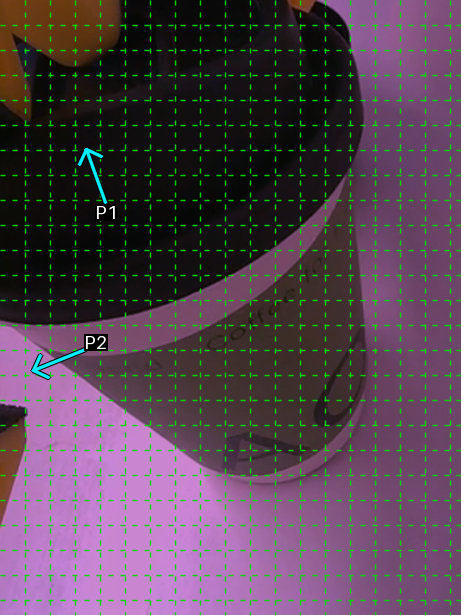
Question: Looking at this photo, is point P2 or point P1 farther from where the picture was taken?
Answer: Point P2.

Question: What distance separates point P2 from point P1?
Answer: 166 mm.

